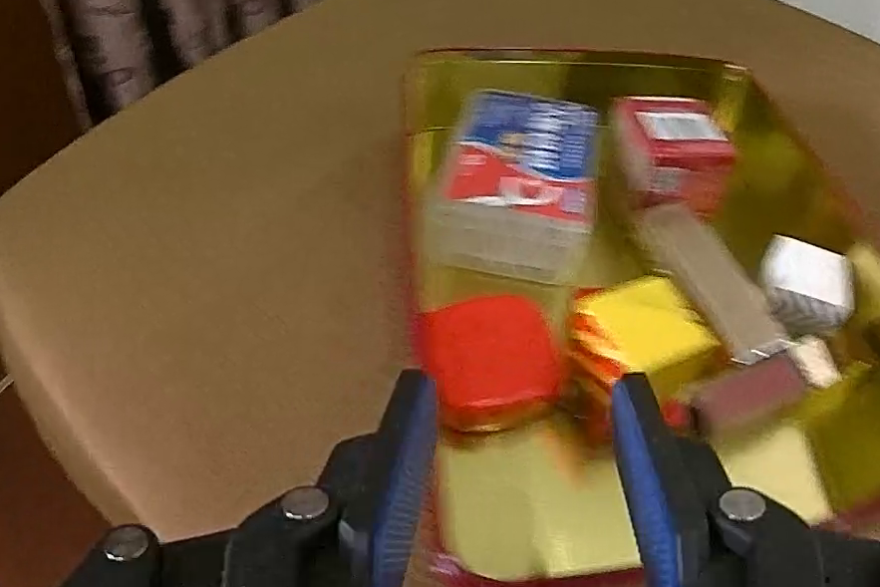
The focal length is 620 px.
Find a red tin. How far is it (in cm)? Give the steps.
Location: (493, 356)
Edges: (469, 298), (515, 426)
Apparent span = sqrt((515 - 469)^2 + (426 - 298)^2) = 136 px
Actual span ≈ 4.9 cm
Distance = focal length * actual span / apparent span = 620 * 4.9 / 136 = 22.3 cm
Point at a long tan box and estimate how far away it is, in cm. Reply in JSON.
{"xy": [713, 281], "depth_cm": 24.0}
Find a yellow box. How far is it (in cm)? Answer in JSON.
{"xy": [647, 333], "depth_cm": 18.5}
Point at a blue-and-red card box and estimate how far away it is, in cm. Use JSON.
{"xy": [522, 173], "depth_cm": 24.9}
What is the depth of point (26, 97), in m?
0.56
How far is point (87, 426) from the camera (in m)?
0.19
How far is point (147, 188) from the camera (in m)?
0.28
